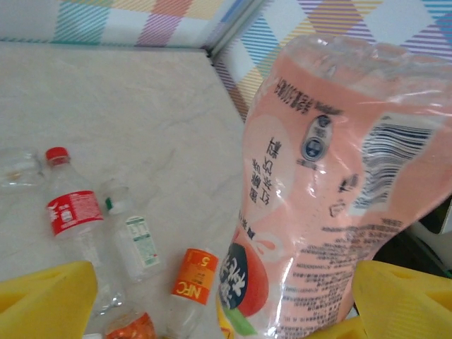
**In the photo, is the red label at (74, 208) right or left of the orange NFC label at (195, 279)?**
left

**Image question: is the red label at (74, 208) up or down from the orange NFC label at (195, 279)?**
up

